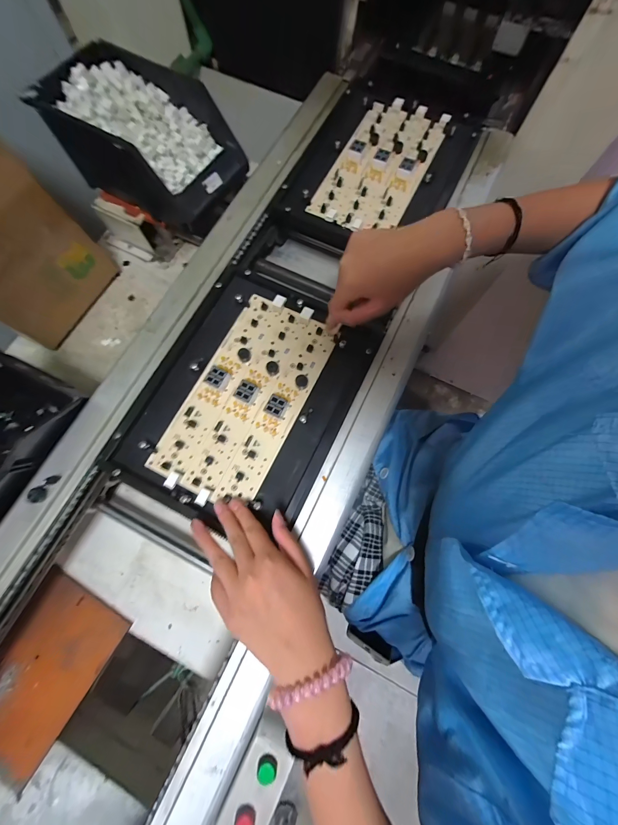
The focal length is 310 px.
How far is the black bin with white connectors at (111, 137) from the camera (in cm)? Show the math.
Opposite edges: (74, 54), (207, 222)
Actual span ~ 32.0 cm
Span in the image = sqrt((207 - 74)**2 + (222 - 54)**2) = 214 px
Distance from the camera = focal length * actual span / span in the image = 310 * 32.0 / 214 = 46.4 cm
